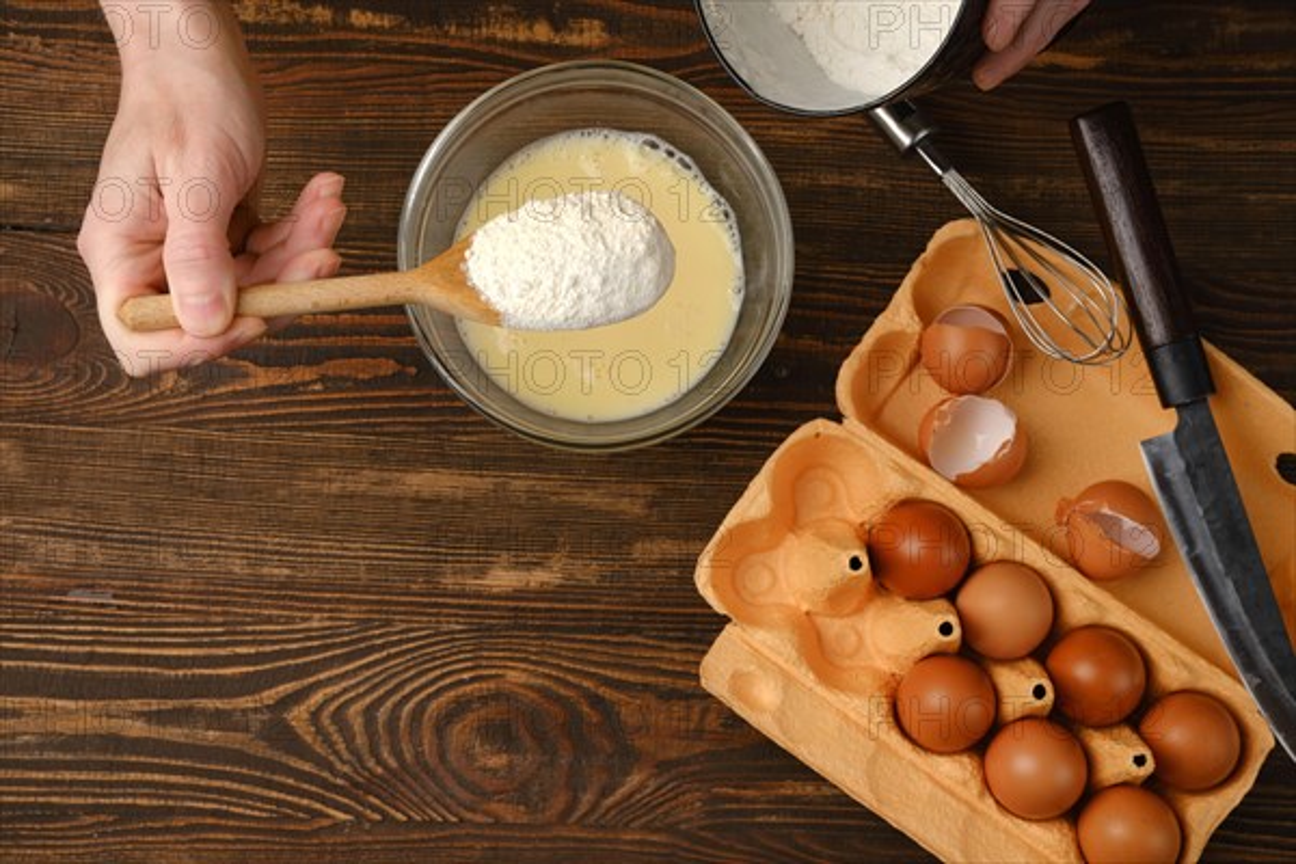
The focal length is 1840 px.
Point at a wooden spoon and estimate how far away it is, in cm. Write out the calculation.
Pixel: (342, 297)
Endpoints: (117, 314), (471, 288)
Span in pixels = √((471 - 117)² + (314 - 288)²) = 355 px
Real span ≈ 13.6 cm
Depth = focal length × real span / span in pixels = 1840 × 13.6 / 355 = 70.5 cm
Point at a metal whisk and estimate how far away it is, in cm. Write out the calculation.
Pixel: (1029, 262)
Endpoints: (884, 106), (1115, 359)
Span in pixels = √((1115 - 884)² + (359 - 106)²) = 343 px
Real span ≈ 14.8 cm
Depth = focal length × real span / span in pixels = 1840 × 14.8 / 343 = 79.4 cm
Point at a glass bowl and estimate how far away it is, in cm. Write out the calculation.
Pixel: (623, 113)
Endpoints: (446, 130), (774, 338)
Span in pixels = √((774 - 446)² + (338 - 130)²) = 388 px
Real span ≈ 16.4 cm
Depth = focal length × real span / span in pixels = 1840 × 16.4 / 388 = 77.8 cm
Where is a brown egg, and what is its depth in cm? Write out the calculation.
Pixel: (973, 441)
Endpoints: (921, 426), (1024, 456)
Span in pixels = √((1024 - 921)² + (456 - 426)²) = 107 px
Real span ≈ 4.6 cm
Depth = focal length × real span / span in pixels = 1840 × 4.6 / 107 = 79.1 cm
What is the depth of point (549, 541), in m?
0.822
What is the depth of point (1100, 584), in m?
0.790
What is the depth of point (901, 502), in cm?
77.9
